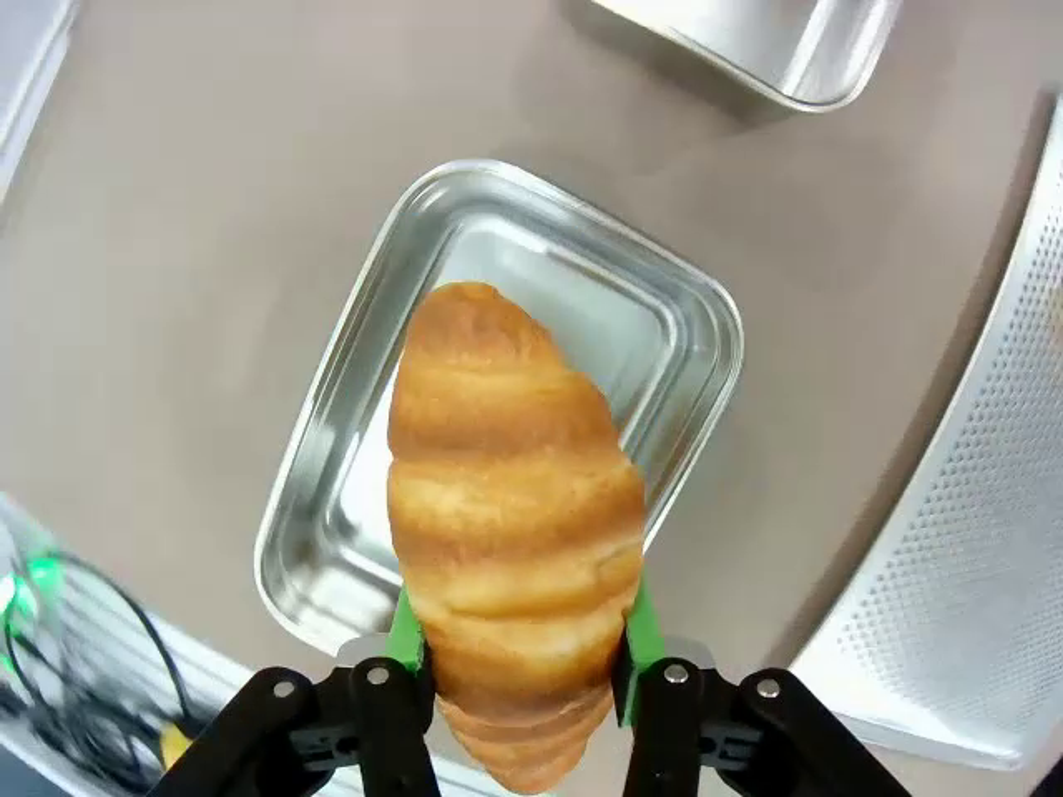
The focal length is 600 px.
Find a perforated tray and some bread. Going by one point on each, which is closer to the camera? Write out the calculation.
Perforated tray: pixel (939, 648), depth ≈ 28.4 cm
Bread: pixel (515, 488), depth ≈ 10.8 cm
Comparison: 10.8 < 28.4
Closer: bread
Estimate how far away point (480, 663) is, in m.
0.110
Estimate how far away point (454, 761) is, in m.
0.296
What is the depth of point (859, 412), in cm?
25.4
